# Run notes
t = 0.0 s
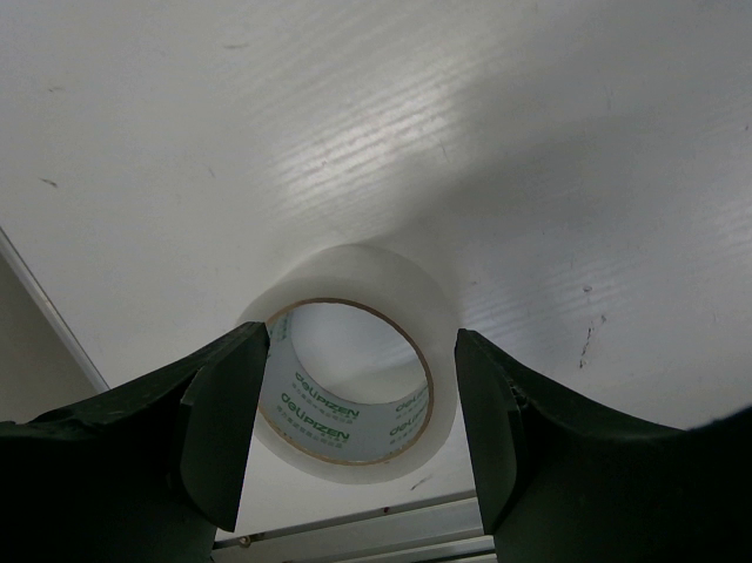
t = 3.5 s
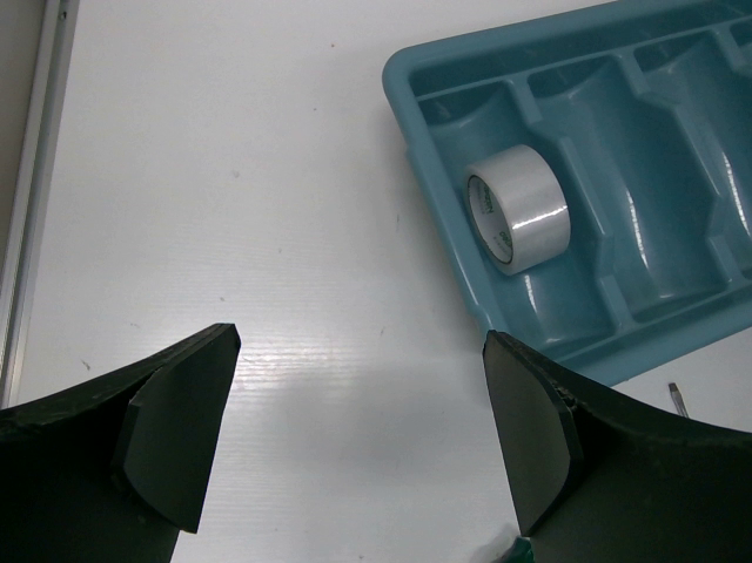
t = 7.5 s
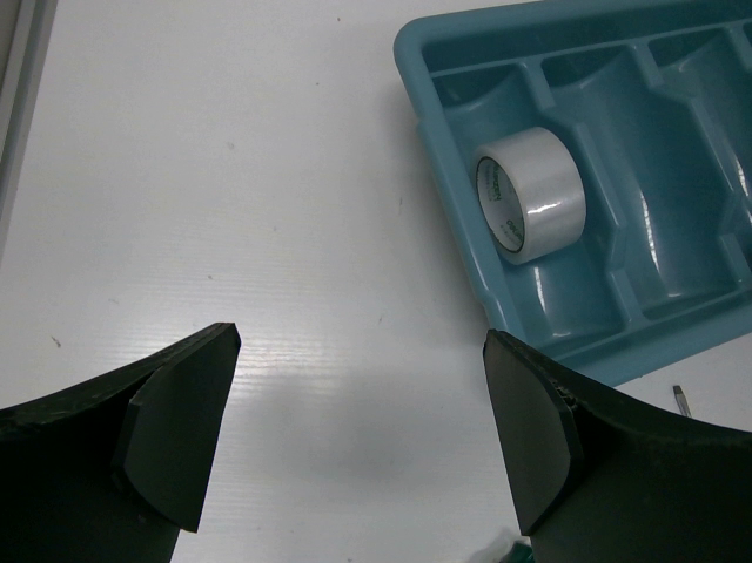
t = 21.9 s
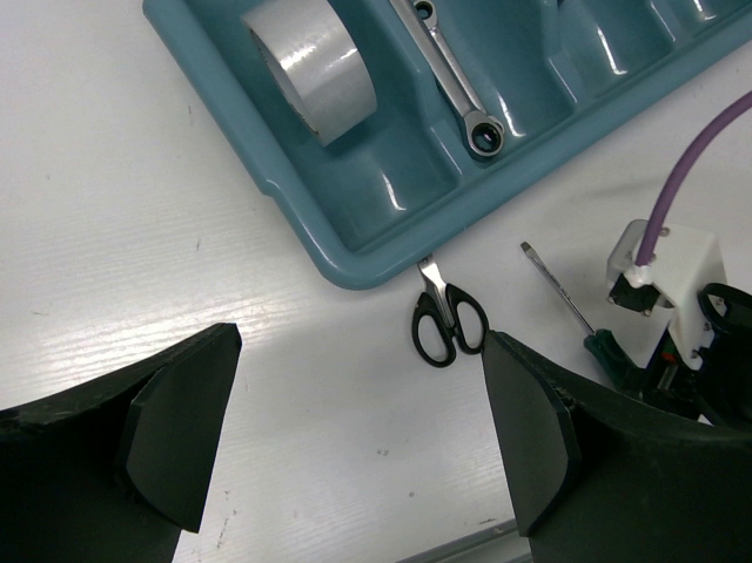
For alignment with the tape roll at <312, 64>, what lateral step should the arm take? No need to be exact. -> 3cm to the left
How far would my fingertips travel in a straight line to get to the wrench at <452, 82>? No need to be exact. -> 31cm
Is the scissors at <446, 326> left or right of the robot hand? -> Right
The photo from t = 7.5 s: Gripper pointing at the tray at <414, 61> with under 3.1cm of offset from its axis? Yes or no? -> No
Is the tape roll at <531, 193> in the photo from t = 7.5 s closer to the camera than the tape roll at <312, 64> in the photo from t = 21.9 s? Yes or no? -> No
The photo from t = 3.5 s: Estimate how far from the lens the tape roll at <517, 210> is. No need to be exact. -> 34cm
